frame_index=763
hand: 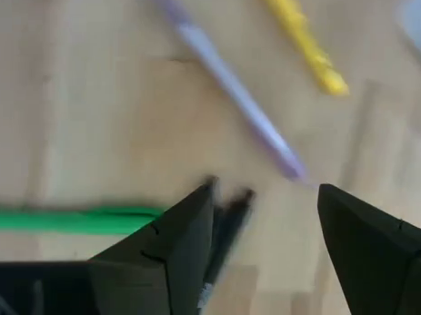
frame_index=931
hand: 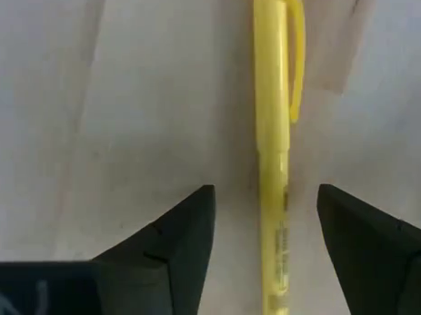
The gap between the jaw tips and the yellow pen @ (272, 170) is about 1.3 centimetres.
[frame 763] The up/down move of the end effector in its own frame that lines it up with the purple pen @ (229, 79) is 3.5 centimetres up.
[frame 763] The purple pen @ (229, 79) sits 17.5 centimetres from the camera.
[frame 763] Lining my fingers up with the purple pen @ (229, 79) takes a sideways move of 2.1 centimetres to the left.
